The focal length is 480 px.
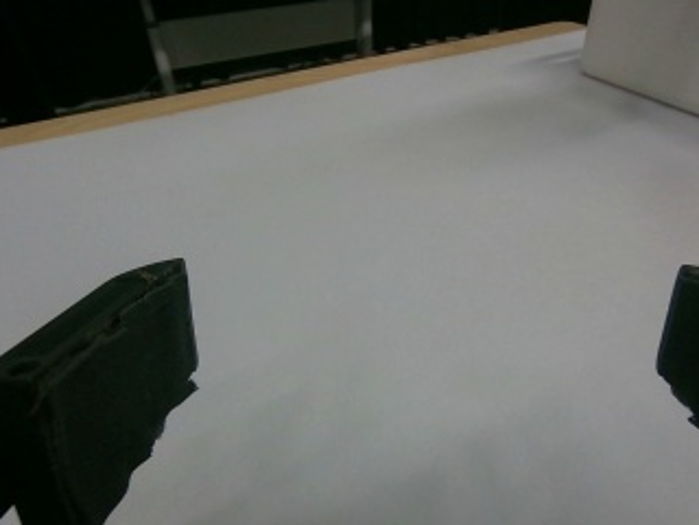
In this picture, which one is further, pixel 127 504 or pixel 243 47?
pixel 243 47

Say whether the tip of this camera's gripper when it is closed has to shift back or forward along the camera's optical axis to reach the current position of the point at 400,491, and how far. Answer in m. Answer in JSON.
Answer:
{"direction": "forward", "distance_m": 0.047}

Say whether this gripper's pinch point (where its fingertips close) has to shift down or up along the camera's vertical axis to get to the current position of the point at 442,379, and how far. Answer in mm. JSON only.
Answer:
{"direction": "down", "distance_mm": 41}

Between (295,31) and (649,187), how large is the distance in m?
1.701

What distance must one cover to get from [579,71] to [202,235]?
16.36 inches

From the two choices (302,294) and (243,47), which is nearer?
(302,294)

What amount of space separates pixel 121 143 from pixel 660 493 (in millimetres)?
391

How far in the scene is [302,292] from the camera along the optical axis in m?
0.237

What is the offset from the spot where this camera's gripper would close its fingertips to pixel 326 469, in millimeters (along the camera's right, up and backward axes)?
(-25, -65, -55)

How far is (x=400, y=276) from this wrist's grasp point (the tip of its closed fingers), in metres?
0.131

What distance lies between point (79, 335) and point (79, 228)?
252 millimetres

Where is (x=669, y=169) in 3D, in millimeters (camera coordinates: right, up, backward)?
(224, 65, -315)

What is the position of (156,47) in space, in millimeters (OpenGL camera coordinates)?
(-605, 677, -1530)

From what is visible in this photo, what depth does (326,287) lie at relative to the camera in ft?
0.783

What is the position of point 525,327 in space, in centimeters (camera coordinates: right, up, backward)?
(8.1, -3.0, -21.3)

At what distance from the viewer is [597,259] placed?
0.247m

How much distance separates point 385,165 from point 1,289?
0.230 m

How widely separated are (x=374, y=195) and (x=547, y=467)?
0.188m

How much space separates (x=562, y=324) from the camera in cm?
21.3

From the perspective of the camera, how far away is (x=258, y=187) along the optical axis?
314mm

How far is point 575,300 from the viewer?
0.224 m

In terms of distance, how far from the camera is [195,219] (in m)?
0.288

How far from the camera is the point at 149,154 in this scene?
0.354 m

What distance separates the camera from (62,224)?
28.9 centimetres

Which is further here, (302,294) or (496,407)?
(302,294)

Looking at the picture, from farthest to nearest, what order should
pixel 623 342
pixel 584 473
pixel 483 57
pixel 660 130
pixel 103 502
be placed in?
pixel 483 57 → pixel 660 130 → pixel 623 342 → pixel 584 473 → pixel 103 502

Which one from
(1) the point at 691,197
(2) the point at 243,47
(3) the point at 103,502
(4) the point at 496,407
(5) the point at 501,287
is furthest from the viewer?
(2) the point at 243,47
